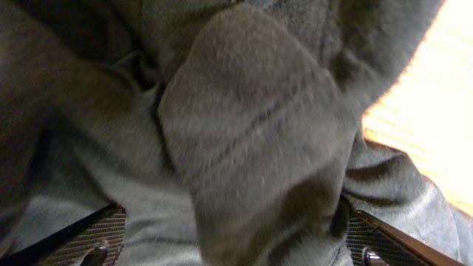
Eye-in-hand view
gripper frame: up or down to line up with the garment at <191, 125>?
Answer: Up.
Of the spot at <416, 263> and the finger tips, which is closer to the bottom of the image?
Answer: The spot at <416, 263>.
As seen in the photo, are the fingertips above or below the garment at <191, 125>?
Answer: Below.
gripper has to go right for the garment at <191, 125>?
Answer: No.
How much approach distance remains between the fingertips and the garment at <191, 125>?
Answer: 0.021 metres.
